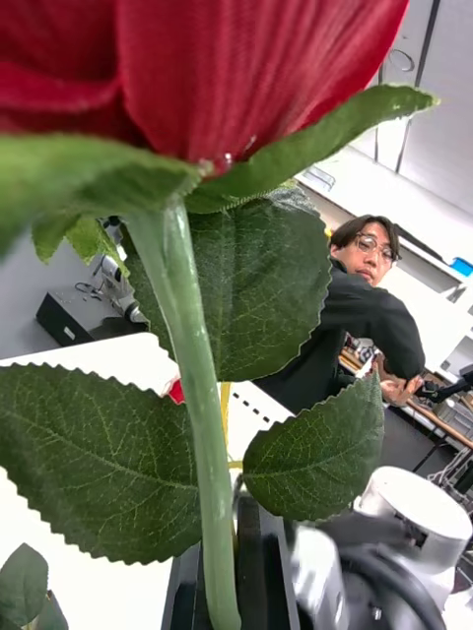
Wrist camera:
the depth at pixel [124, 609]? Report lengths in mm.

377 millimeters

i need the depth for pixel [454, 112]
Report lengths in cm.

348.1 centimeters

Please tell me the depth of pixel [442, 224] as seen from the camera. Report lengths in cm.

528.4 centimeters

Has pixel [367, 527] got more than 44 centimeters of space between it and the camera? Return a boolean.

false

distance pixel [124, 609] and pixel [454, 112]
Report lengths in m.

4.324 meters

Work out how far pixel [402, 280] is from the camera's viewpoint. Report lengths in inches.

101.1 inches

